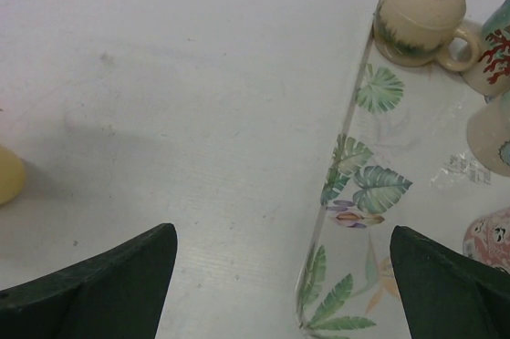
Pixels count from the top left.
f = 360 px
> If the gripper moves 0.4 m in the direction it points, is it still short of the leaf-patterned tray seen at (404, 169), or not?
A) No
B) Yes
A
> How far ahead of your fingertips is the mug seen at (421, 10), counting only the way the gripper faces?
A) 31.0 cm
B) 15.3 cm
A
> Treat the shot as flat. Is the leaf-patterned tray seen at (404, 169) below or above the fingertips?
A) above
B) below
A
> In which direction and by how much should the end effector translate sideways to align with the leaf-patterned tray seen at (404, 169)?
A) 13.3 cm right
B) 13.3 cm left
A
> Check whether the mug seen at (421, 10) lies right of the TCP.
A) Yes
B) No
A
